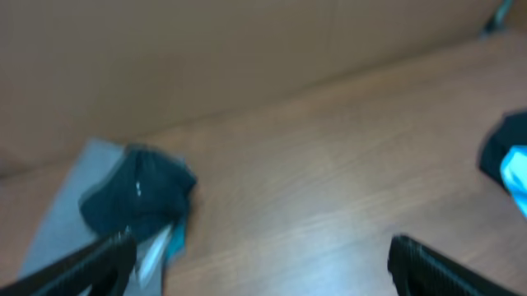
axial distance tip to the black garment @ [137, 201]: 310 mm.
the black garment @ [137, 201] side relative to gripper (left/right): Left.
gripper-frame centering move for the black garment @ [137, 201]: Left 224 mm and down 218 mm.
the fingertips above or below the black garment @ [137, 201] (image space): Below.
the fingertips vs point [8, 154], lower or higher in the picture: Lower.
